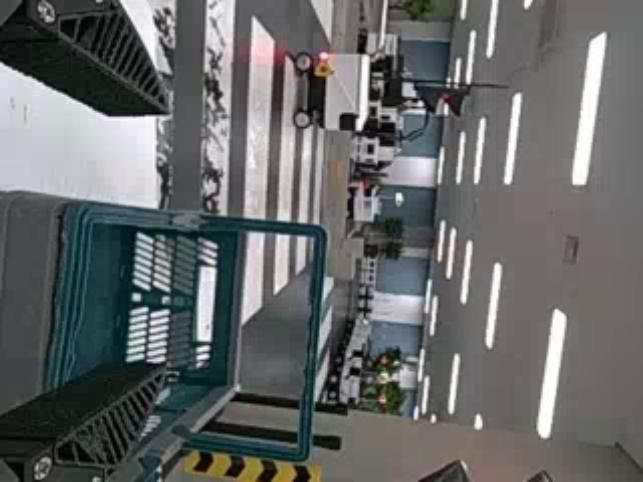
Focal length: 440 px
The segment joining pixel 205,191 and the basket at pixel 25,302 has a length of 237 centimetres.
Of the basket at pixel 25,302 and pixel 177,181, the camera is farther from pixel 177,181.
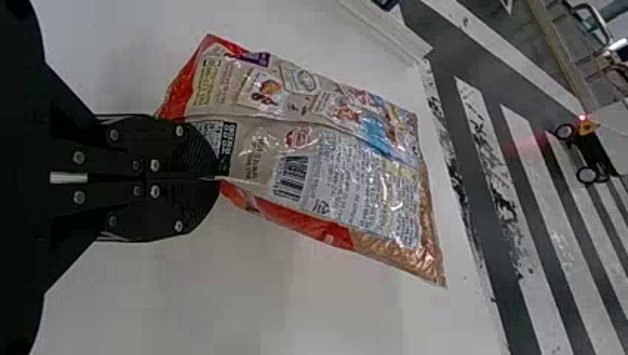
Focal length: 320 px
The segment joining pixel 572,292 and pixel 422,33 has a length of 229 centimetres.
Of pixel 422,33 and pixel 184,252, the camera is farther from pixel 422,33.
